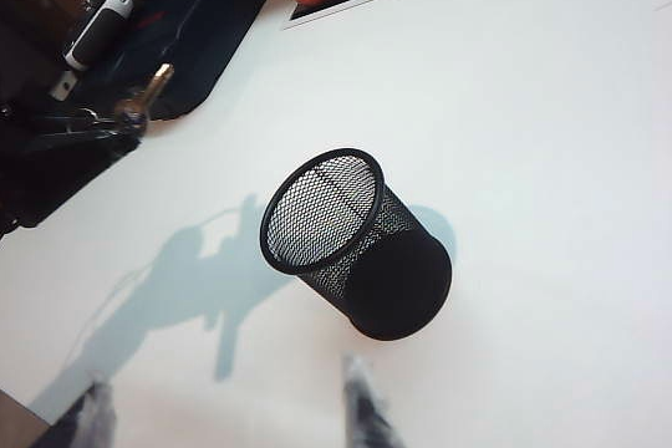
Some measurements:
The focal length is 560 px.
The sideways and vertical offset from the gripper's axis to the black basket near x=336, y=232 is 42 mm right and 161 mm down.
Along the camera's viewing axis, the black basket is 393 mm out.
